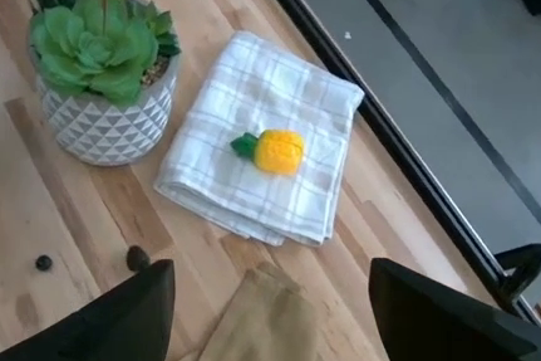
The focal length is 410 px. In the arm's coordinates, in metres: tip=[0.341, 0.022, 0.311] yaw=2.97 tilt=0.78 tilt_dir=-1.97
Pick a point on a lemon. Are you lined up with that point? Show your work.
Lemon: at (278, 149)
Spot straight below the gripper: (180, 346)
Error right in the picture ~ 0.088 m
Error up in the picture ~ 0.200 m
Picture right, in the arm's axes = (cos(yaw), sin(yaw)) = (cos(2.97), sin(2.97)) = (-0.985, 0.171)
Picture up, in the arm's axes = (-sin(yaw), cos(yaw)) = (-0.171, -0.985)
Move = error right * picture right + error up * picture up = 0.088 * (-0.985, 0.171) + 0.200 * (-0.171, -0.985) = (-0.121, -0.182) m
Goal = tip + move = (0.341, 0.022) + (-0.121, -0.182) = (0.220, -0.160) m
Distance to move = sqrt((-0.121)**2 + (-0.182)**2) = 0.219 m
Lined up (within 0.02 m)? 0.219 >= 0.02, so no
